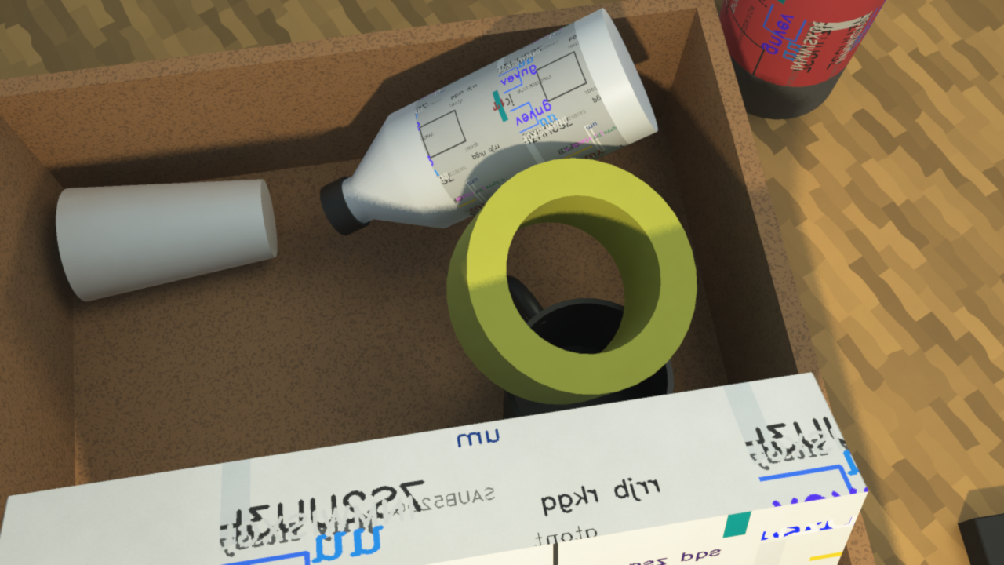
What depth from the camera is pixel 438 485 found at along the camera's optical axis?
36.3 centimetres

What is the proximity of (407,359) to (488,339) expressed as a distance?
0.154 m

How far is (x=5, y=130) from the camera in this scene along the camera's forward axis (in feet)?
1.791

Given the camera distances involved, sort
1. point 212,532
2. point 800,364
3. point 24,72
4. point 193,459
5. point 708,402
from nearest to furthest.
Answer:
1. point 212,532
2. point 708,402
3. point 800,364
4. point 193,459
5. point 24,72

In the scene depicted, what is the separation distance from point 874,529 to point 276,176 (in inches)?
16.33

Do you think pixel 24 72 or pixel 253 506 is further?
pixel 24 72

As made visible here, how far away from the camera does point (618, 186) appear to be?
487 mm

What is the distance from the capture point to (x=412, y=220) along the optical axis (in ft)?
1.756

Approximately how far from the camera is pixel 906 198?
0.649 metres

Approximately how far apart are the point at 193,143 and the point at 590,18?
253mm

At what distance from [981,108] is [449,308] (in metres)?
0.406

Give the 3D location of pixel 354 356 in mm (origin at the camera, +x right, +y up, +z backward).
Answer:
(-87, -44, -601)

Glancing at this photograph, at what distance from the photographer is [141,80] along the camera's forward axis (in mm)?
534

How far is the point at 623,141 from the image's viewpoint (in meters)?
0.505

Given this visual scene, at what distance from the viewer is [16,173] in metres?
0.551

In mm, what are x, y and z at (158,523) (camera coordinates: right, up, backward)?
(-121, -85, -356)

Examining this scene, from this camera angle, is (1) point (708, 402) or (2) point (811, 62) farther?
(2) point (811, 62)
